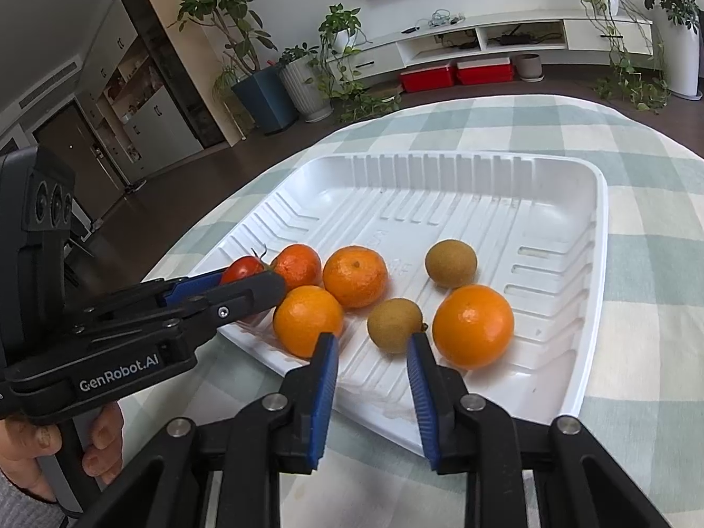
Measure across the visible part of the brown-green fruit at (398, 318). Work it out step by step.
Physical size ≈ 2.8 cm
Endpoints: (377, 346), (412, 301)
Apparent size = sqrt((412 - 377)^2 + (346 - 301)^2) = 57 px
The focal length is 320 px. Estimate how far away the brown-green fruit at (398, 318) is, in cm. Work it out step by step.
Depth = focal length * physical size / apparent size = 320 * 2.8 / 57 = 15.7 cm
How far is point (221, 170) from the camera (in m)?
2.371
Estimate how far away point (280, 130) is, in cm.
240.6
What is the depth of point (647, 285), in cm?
13.0
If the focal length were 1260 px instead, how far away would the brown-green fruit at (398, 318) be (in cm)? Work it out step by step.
Depth = focal length * physical size / apparent size = 1260 * 2.8 / 57 = 61.9 cm
